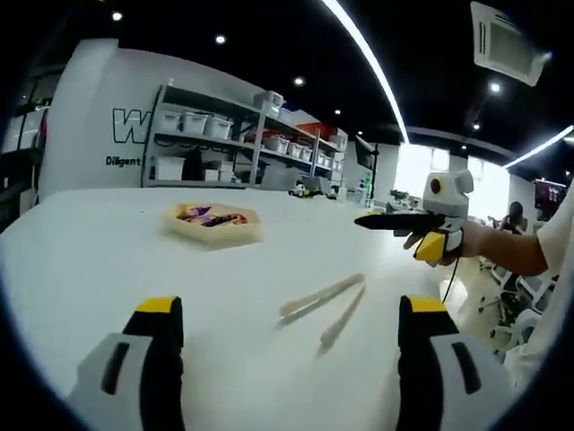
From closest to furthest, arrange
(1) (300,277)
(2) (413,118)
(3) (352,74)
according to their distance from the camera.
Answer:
(1) (300,277) < (3) (352,74) < (2) (413,118)

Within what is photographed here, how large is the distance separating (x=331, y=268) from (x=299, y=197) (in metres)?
1.009

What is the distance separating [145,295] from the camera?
133 millimetres

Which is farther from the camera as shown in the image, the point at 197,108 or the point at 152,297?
the point at 197,108

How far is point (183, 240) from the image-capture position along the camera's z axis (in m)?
0.288

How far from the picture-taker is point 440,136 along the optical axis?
11.277 feet

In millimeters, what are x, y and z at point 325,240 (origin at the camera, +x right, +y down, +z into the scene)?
(78, 54, 420)

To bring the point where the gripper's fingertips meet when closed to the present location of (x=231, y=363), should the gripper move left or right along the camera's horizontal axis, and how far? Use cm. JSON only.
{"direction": "left", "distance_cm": 3.8}

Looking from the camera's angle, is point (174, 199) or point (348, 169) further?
point (348, 169)

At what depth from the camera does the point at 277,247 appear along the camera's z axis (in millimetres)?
334

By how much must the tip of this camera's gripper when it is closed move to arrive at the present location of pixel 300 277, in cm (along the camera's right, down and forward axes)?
(1.5, 3.0, 11.7)

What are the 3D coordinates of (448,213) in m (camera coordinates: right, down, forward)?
(0.229, -0.004, 0.202)

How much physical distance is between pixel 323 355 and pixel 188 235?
10.82 inches

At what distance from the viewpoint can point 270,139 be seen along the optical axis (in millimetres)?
2959

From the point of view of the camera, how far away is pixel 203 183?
2.115 meters

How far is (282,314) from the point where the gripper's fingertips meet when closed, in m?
0.055

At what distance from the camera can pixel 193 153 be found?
87.38 inches

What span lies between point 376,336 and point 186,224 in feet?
1.005

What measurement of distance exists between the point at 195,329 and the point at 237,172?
120.09 inches

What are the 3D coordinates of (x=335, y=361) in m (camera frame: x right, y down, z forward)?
(0.034, 0.110, 0.109)

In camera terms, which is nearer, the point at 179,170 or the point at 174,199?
the point at 174,199

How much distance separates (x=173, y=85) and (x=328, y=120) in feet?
12.949

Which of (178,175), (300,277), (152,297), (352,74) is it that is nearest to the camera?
(152,297)

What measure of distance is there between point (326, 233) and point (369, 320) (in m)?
0.328

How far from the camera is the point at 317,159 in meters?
3.645

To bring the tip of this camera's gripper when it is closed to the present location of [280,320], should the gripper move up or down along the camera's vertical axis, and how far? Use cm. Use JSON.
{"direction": "down", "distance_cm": 4.4}

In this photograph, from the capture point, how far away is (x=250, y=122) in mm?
2962
